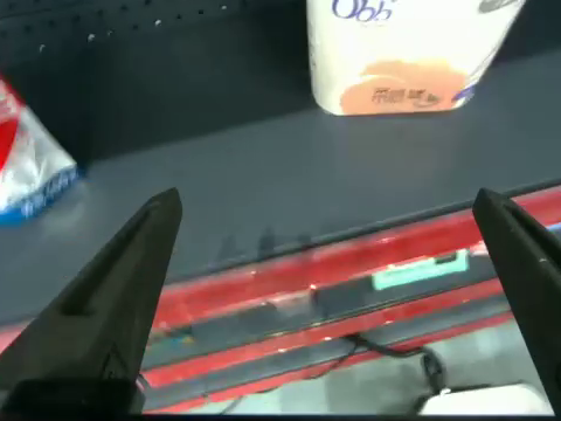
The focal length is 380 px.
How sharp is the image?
Somewhat blurry
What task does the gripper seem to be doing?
Picking or placing items on a shelf
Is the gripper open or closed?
Open
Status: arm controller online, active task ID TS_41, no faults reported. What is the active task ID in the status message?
The active task ID is TS_41.
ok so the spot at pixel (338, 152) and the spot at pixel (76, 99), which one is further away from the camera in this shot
spot at pixel (76, 99)
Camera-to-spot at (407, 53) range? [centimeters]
28.8
